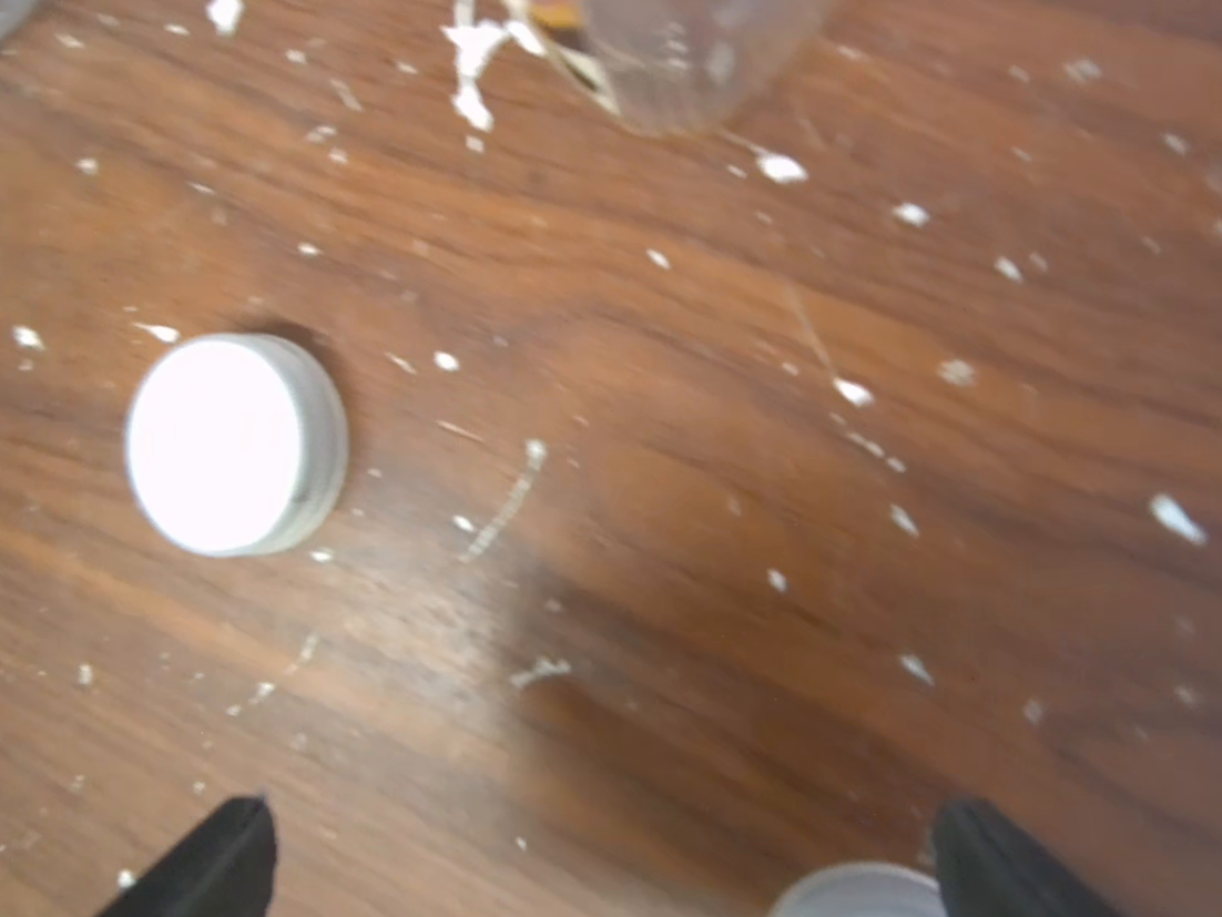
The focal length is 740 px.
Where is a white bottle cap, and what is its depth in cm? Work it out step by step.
Position in the image: (236, 417)
Endpoints: (126, 445), (347, 445)
Apparent size = 347 - 126 = 221 px
Real size ~ 4.3 cm
Depth = focal length * real size / apparent size = 740 * 4.3 / 221 = 14.4 cm
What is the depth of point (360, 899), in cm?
14.6
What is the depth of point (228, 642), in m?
0.155
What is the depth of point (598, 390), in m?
0.139
